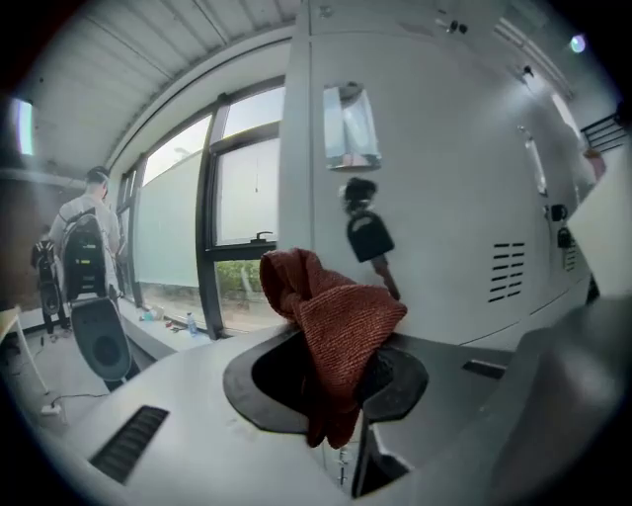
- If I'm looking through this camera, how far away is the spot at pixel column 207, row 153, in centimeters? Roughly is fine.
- 86 cm
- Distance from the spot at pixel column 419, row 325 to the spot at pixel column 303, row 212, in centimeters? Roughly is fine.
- 13 cm
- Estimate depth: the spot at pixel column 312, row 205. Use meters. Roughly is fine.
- 0.11 m
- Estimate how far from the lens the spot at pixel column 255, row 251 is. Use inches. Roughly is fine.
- 34 in
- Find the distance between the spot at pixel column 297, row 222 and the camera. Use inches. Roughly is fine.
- 5 in
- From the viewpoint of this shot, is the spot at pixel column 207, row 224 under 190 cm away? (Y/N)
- Y
